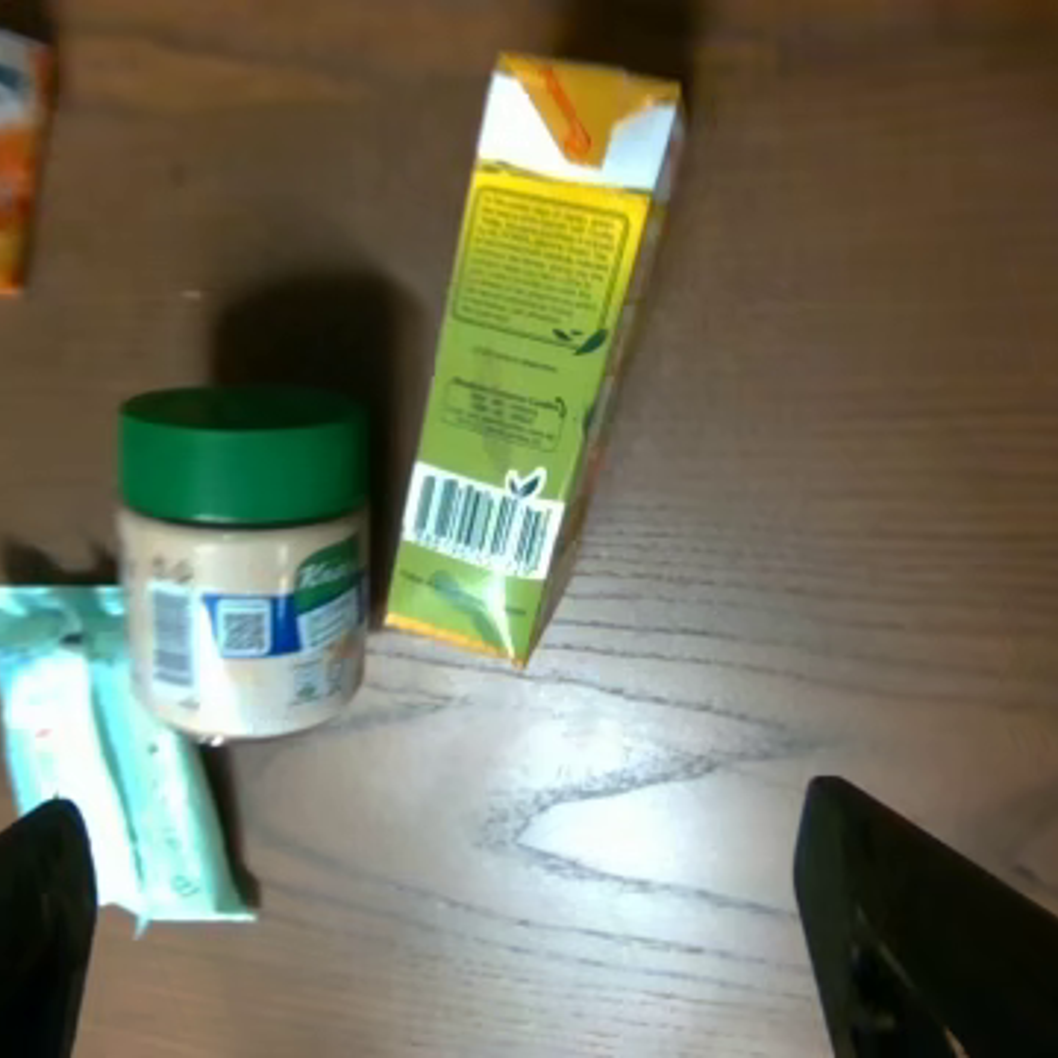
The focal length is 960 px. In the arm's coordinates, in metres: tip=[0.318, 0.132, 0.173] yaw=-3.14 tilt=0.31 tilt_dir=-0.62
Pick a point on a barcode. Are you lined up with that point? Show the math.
Barcode: pixel (489, 527)
Going straight down, the gripper lands at: (581, 526)
Offset right in the image: about -0.019 m
Offset up in the image: about 0.003 m
Image right, in the arm's axes = (cos(yaw), sin(yaw)) = (cos(-3.14), sin(-3.14)) = (-1.000, -0.002)
Image up, in the arm's axes = (-sin(yaw), cos(yaw)) = (0.002, -1.000)
Move = offset right * image right + offset up * image up = -0.019 * (-1.000, -0.002) + 0.003 * (0.002, -1.000) = (0.019, -0.003) m
Goal = tip + move = (0.318, 0.132) + (0.019, -0.003) = (0.337, 0.129) m
Length of the move = sqrt(0.019^2 + (-0.003)^2) = 0.019 m
Lined up (within 0.02 m)? 0.019 < 0.02, so yes
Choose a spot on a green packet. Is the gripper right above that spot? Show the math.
Green packet: pixel (92, 750)
Going straight down, the gripper lands at: (581, 526)
Offset right in the image: about -0.155 m
Offset up in the image: about -0.090 m
Image right, in the arm's axes = (cos(yaw), sin(yaw)) = (cos(-3.14), sin(-3.14)) = (-1.000, -0.002)
Image up, in the arm's axes = (-sin(yaw), cos(yaw)) = (0.002, -1.000)
Move = offset right * image right + offset up * image up = -0.155 * (-1.000, -0.002) + (-0.090) * (0.002, -1.000) = (0.155, 0.090) m
Goal = tip + move = (0.318, 0.132) + (0.155, 0.090) = (0.473, 0.222) m
Length of the move = sqrt(0.155^2 + 0.090^2) = 0.179 m
Lined up (within 0.02 m)? 0.179 >= 0.02, so no
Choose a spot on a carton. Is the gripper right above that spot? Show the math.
Carton: pixel (583, 127)
Going straight down, the gripper lands at: (581, 526)
Offset right in the image: about -0.002 m
Offset up in the image: about 0.088 m
Image right, in the arm's axes = (cos(yaw), sin(yaw)) = (cos(-3.14), sin(-3.14)) = (-1.000, -0.002)
Image up, in the arm's axes = (-sin(yaw), cos(yaw)) = (0.002, -1.000)
Move = offset right * image right + offset up * image up = -0.002 * (-1.000, -0.002) + 0.088 * (0.002, -1.000) = (0.002, -0.088) m
Goal = tip + move = (0.318, 0.132) + (0.002, -0.088) = (0.320, 0.044) m
Length of the move = sqrt(0.002^2 + (-0.088)^2) = 0.088 m
Lined up (within 0.02 m)? 0.088 >= 0.02, so no
